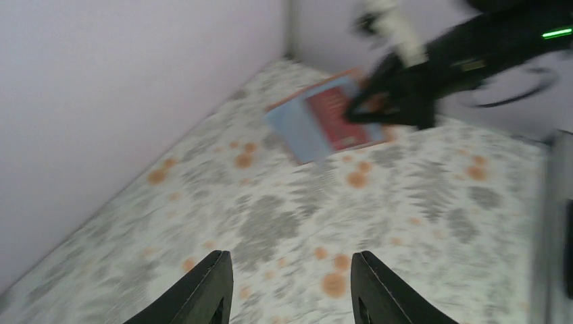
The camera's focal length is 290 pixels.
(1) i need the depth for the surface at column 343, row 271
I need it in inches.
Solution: 18.8 inches or so.
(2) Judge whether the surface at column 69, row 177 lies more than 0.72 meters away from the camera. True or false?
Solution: false
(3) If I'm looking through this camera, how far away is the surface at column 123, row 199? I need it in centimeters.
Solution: Roughly 56.8 centimeters from the viewpoint.
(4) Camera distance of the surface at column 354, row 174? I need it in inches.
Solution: Around 23.8 inches.
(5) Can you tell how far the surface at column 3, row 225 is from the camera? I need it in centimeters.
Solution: 42.5 centimeters from the camera.
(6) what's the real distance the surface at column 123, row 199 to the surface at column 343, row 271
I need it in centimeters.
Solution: Somewhere around 43.4 centimeters.
